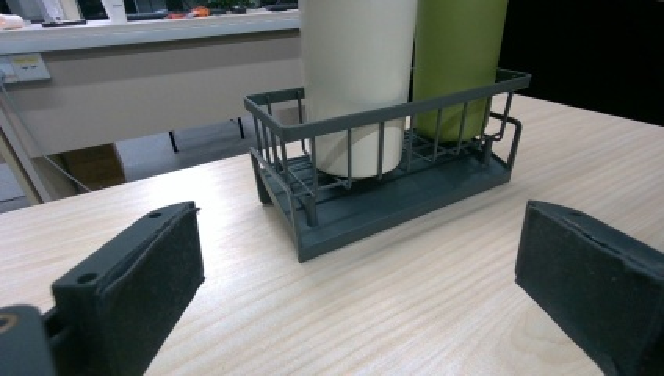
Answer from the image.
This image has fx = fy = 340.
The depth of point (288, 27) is 56.6 inches.
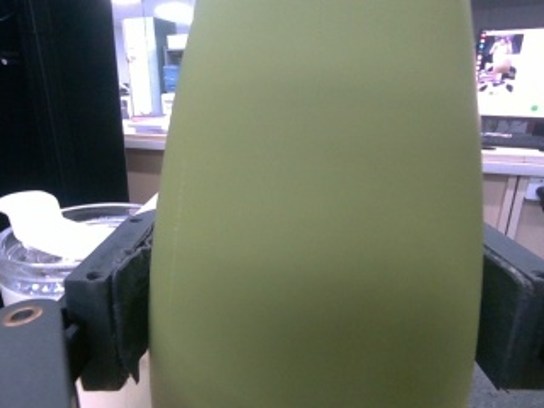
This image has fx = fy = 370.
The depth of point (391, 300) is 2.4 inches.
